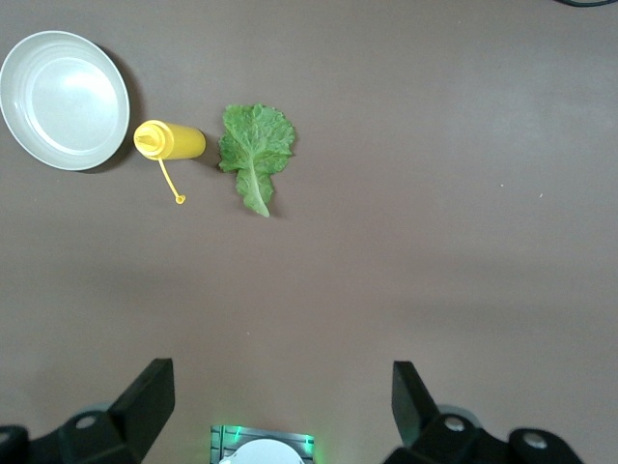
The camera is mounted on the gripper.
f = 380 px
[INFO] forward fingertip travel left to the yellow squeeze bottle: 12.4 inches.
[INFO] gripper lateral delta to the yellow squeeze bottle: 6.2 inches left.
[INFO] Image vertical correction to aim the gripper at the yellow squeeze bottle: Up.
